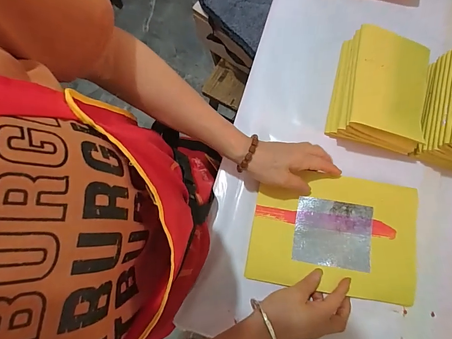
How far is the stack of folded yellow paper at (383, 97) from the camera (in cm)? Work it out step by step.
Opposite edges: (394, 33), (371, 145)
Physical span: about 16.6 cm
Span in pixels = sqrt((394 - 371)^2 + (145 - 33)^2) = 114 px
Focal length: about 290 px
Depth = focal length * physical span / span in pixels = 290 * 16.6 / 114 = 42.2 cm
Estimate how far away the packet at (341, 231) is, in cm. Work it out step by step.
Opposite edges: (252, 220), (416, 249)
Physical span: about 23.1 cm
Span in pixels = sqrt((416 - 252)^2 + (249 - 220)^2) = 167 px
Depth = focal length * physical span / span in pixels = 290 * 23.1 / 167 = 40.1 cm
